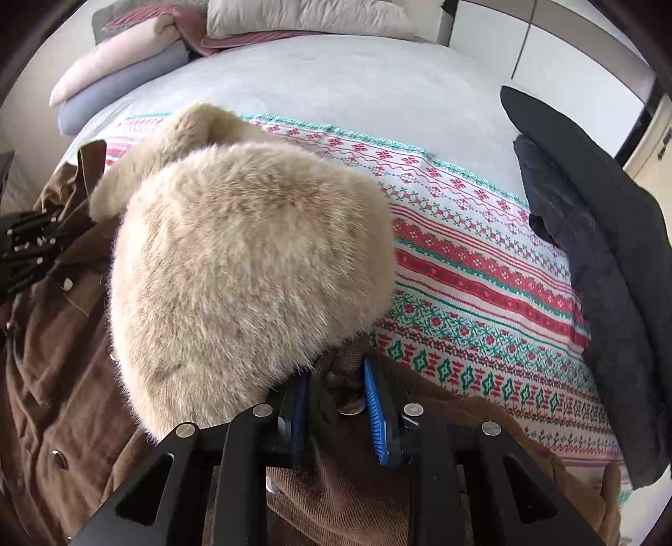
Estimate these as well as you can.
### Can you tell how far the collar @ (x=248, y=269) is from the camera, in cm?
8.9 centimetres

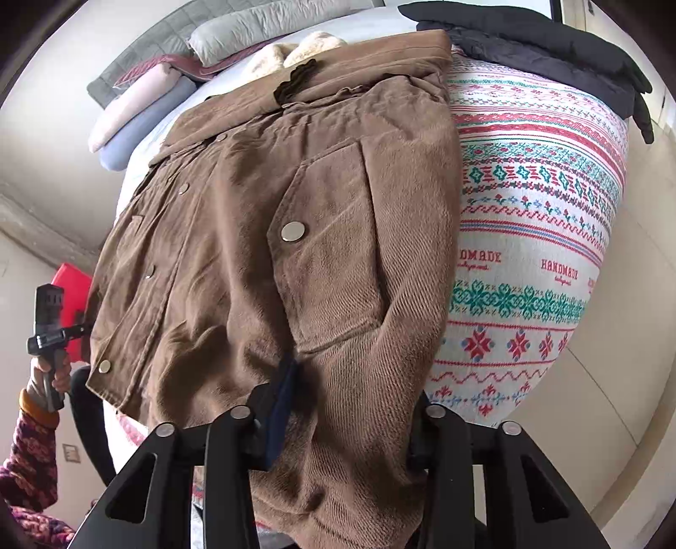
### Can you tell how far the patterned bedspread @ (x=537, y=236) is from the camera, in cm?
11.9 centimetres

